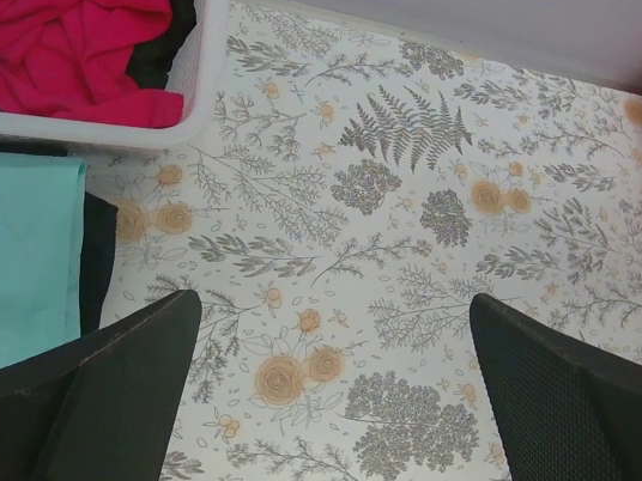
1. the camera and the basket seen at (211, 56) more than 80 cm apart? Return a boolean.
False
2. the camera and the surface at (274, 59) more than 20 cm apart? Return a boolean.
True
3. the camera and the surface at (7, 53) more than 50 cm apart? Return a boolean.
False
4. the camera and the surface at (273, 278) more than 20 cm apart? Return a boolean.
True
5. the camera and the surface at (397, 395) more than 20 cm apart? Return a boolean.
True
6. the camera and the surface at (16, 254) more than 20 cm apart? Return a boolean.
True
